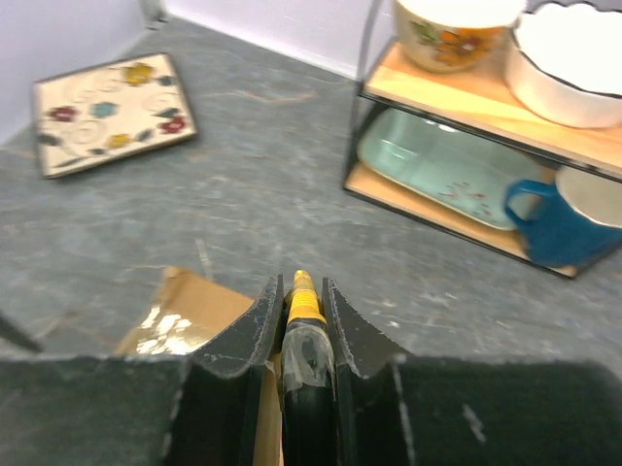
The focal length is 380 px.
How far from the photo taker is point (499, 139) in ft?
1.140

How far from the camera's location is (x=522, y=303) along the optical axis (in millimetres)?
430

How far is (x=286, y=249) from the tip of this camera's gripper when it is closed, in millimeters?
316

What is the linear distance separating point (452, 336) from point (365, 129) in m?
0.268

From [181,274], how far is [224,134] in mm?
326

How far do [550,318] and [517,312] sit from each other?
3.6 cm

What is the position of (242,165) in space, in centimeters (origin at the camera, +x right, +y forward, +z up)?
(-9.3, 53.2, 9.6)

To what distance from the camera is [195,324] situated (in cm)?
27.6

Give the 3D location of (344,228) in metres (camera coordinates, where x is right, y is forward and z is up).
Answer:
(0.044, 0.480, 0.006)

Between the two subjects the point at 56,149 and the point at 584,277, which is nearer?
the point at 584,277

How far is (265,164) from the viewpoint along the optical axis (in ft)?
1.751

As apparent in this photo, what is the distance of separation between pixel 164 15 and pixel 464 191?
0.676 metres

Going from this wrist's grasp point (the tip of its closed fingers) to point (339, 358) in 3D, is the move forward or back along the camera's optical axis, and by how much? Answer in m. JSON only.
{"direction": "back", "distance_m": 0.073}

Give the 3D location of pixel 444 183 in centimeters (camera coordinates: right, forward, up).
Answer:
(17.4, 48.6, 6.4)

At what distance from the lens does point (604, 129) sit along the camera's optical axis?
13.27 inches

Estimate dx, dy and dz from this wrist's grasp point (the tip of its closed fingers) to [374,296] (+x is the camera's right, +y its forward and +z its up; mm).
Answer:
(77, 285, -51)

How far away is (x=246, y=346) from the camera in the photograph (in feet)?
0.273

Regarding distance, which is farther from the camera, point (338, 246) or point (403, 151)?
point (403, 151)

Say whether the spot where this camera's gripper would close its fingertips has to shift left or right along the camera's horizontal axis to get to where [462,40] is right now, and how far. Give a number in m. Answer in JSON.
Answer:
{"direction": "right", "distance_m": 0.133}

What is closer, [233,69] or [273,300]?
[273,300]

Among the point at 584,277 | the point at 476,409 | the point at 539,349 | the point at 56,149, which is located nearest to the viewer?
the point at 476,409

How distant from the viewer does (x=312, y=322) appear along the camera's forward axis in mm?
100

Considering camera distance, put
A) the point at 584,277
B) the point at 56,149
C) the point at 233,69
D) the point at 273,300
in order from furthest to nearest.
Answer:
1. the point at 233,69
2. the point at 56,149
3. the point at 584,277
4. the point at 273,300

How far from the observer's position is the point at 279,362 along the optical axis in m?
0.090

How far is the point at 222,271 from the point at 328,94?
0.340m

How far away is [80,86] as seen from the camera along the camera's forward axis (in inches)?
23.44

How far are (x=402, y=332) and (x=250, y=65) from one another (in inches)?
19.81
